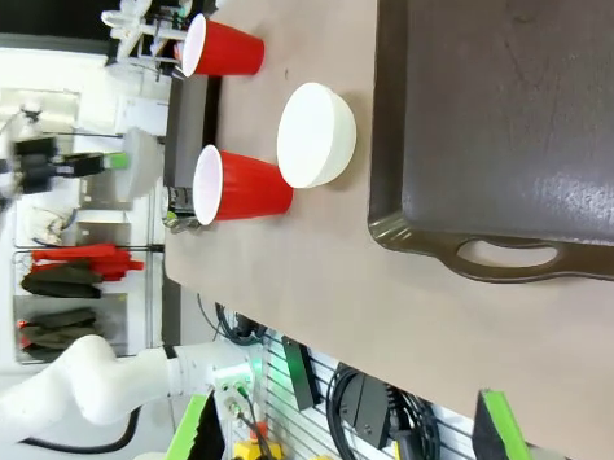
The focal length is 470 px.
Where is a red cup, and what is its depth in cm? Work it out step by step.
Pixel: (236, 187)
Endpoints: (237, 154), (246, 218)
Apparent span = √((246 − 237)² + (218 − 154)²) = 65 px
Physical span ≈ 8.0 cm
Distance from the camera = focal length × physical span / apparent span = 470 × 8.0 / 65 = 57.8 cm
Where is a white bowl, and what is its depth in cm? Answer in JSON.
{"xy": [316, 128], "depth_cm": 46.6}
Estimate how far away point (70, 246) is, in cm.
363.0
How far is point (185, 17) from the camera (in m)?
2.430
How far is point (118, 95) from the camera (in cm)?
354.5
